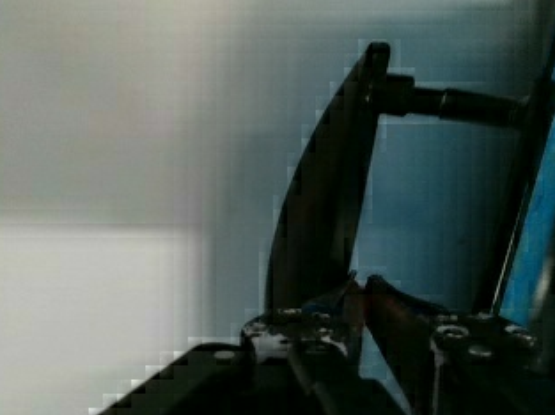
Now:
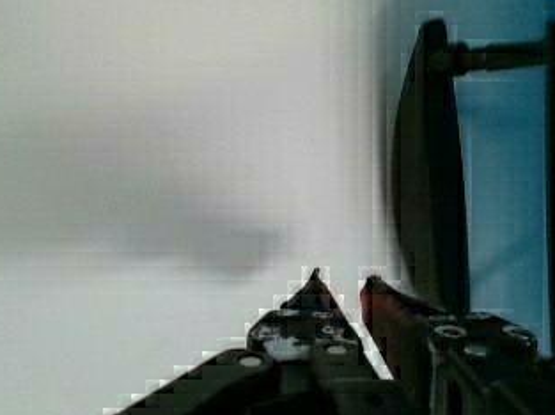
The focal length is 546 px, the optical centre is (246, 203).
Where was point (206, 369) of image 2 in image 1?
on the gripper
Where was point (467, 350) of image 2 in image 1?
on the gripper
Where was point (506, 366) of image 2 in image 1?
on the gripper
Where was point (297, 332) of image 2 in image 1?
on the gripper
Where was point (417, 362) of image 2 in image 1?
on the gripper
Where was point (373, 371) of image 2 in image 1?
on the gripper
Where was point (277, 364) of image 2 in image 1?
on the gripper
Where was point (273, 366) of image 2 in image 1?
on the gripper
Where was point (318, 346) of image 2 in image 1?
on the gripper
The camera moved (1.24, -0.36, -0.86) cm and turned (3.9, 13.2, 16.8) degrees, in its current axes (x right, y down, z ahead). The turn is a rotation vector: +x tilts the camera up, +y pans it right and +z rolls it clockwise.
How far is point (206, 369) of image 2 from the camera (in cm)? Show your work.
Match in image 1: it moves with the camera, so can't triangulate
Estimated depth ~ 10.5 cm
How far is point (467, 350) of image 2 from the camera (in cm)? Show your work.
Match in image 1: it moves with the camera, so can't triangulate
Estimated depth ~ 10.9 cm
